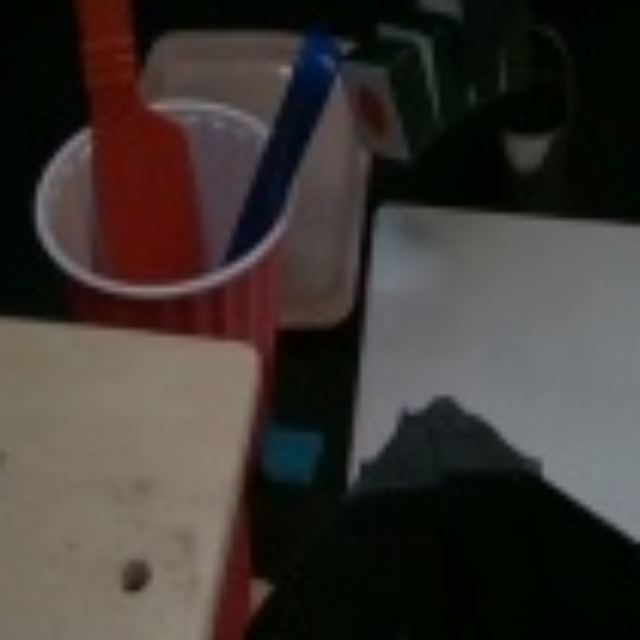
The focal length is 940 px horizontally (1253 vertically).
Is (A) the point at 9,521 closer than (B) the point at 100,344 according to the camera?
Yes

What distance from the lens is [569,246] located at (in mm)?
509

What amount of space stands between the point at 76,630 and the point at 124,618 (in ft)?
0.04

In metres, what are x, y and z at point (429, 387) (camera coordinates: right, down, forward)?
(0.054, 0.024, 0.456)

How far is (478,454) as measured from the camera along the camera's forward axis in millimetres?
121

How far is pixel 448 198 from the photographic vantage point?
0.54m

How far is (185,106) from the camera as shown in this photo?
0.40 m

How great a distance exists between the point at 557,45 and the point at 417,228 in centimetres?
11.5

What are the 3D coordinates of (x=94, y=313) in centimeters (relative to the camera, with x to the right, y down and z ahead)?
(-7.9, -0.2, 34.2)

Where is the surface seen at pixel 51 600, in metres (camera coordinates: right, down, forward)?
(-0.071, 0.056, 0.257)

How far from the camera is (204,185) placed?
407mm

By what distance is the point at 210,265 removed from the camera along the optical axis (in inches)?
16.33

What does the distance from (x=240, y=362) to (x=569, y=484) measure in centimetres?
18.3

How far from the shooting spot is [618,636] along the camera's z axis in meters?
0.08

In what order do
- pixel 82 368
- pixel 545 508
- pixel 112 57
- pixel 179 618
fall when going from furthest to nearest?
pixel 112 57 → pixel 82 368 → pixel 179 618 → pixel 545 508

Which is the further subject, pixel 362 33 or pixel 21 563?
pixel 362 33

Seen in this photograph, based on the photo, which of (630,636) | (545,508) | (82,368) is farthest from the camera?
(82,368)

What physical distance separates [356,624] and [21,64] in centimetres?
60.7

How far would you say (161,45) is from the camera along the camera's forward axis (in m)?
0.65

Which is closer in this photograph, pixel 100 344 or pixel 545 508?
pixel 545 508

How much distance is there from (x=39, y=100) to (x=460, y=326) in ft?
1.01

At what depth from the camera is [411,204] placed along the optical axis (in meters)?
0.54

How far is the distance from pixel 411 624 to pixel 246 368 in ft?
0.69
